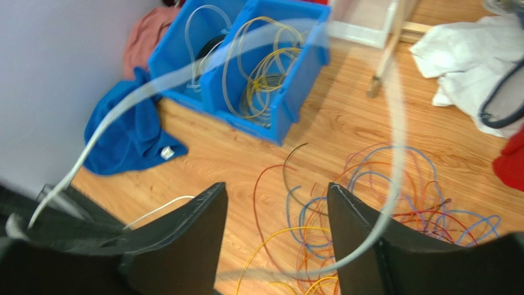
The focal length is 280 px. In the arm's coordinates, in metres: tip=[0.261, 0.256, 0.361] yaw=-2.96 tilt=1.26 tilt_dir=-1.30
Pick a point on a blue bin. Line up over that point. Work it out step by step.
Blue bin: pixel (287, 98)
Spot straight below the gripper: (336, 241)
Offset right in the picture ~ -0.055 m
Offset up in the picture ~ 0.223 m
Picture right, in the arm's axes = (cos(yaw), sin(yaw)) = (cos(-2.96), sin(-2.96)) = (-0.984, -0.181)
Picture up, in the arm's axes = (-sin(yaw), cos(yaw)) = (0.181, -0.984)
Move = offset right * picture right + offset up * picture up = -0.055 * (-0.984, -0.181) + 0.223 * (0.181, -0.984) = (0.094, -0.209) m
Target = tip + move = (0.261, 0.256) + (0.094, -0.209) = (0.355, 0.047) m
Distance to move = sqrt(0.094**2 + (-0.209)**2) = 0.229 m
Lined up to begin with (within 0.02 m)? 0.229 >= 0.02, so no
